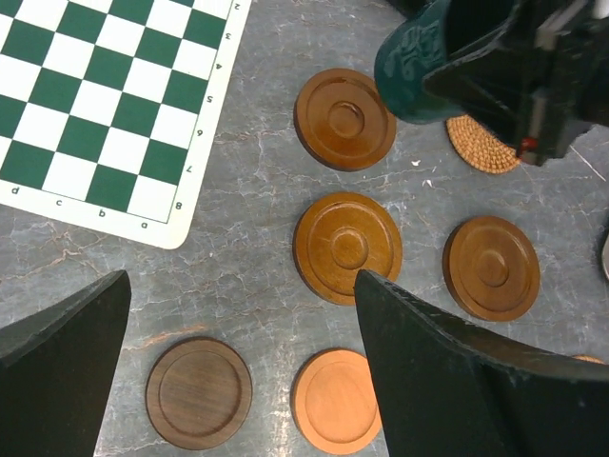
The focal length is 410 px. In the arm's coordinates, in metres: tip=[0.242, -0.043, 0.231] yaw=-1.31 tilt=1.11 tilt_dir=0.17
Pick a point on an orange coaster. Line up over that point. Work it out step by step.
Orange coaster: at (334, 405)
Where the gripper would land: (194, 305)
Gap right in the image ≈ 0.126 m
Gap up in the image ≈ -0.087 m
Image right, in the arm's axes = (cos(yaw), sin(yaw)) = (cos(-1.31), sin(-1.31)) = (0.258, -0.966)
Image up, in the arm's axes = (-sin(yaw), cos(yaw)) = (0.966, 0.258)
Move = gap right × image right + gap up × image up = 0.126 × (0.258, -0.966) + (-0.087) × (0.966, 0.258) = (-0.052, -0.144) m
Target = tip + move = (0.242, -0.043) + (-0.052, -0.144) = (0.190, -0.187) m
Length of the move = √((-0.052)² + (-0.144)²) = 0.153 m
Lined up already (within 0.02 m)? 0.153 ≥ 0.02, so no
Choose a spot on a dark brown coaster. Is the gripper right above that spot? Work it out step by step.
Dark brown coaster: at (200, 381)
Where the gripper would land: (194, 305)
Gap right in the image ≈ 0.006 m
Gap up in the image ≈ -0.064 m
Image right, in the arm's axes = (cos(yaw), sin(yaw)) = (cos(-1.31), sin(-1.31)) = (0.258, -0.966)
Image up, in the arm's axes = (-sin(yaw), cos(yaw)) = (0.966, 0.258)
Move = gap right × image right + gap up × image up = 0.006 × (0.258, -0.966) + (-0.064) × (0.966, 0.258) = (-0.060, -0.022) m
Target = tip + move = (0.242, -0.043) + (-0.060, -0.022) = (0.182, -0.065) m
Length of the move = √((-0.060)² + (-0.022)²) = 0.064 m
Lined up (within 0.02 m)? 0.064 ≥ 0.02, so no
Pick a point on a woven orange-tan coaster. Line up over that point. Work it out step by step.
Woven orange-tan coaster: at (482, 151)
Where the gripper would land: (194, 305)
Gap right in the image ≈ 0.310 m
Gap up in the image ≈ 0.169 m
Image right, in the arm's axes = (cos(yaw), sin(yaw)) = (cos(-1.31), sin(-1.31)) = (0.258, -0.966)
Image up, in the arm's axes = (-sin(yaw), cos(yaw)) = (0.966, 0.258)
Move = gap right × image right + gap up × image up = 0.310 × (0.258, -0.966) + 0.169 × (0.966, 0.258) = (0.243, -0.256) m
Target = tip + move = (0.242, -0.043) + (0.243, -0.256) = (0.485, -0.299) m
Length of the move = √(0.243² + (-0.256)²) = 0.353 m
Lined up already (within 0.02 m)? 0.353 ≥ 0.02, so no
